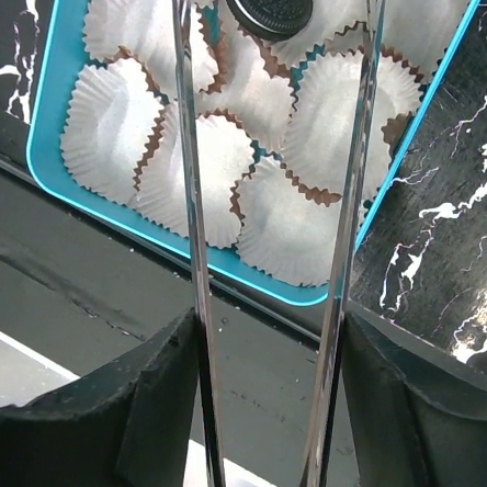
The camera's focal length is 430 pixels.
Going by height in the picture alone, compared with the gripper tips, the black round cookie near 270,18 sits higher.
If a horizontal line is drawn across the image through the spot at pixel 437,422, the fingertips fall above it.
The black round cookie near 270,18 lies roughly 15.6 cm from the fingertips.
